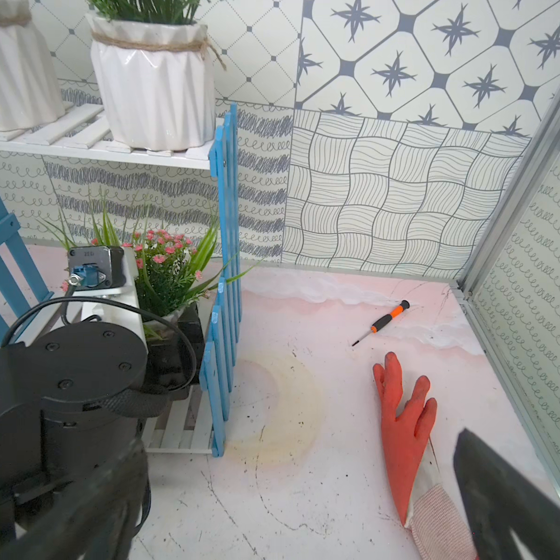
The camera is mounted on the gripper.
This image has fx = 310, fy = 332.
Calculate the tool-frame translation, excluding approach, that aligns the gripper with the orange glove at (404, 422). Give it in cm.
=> 12.9 cm to the right, 22.7 cm down
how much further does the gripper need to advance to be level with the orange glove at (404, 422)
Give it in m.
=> About 0.202 m
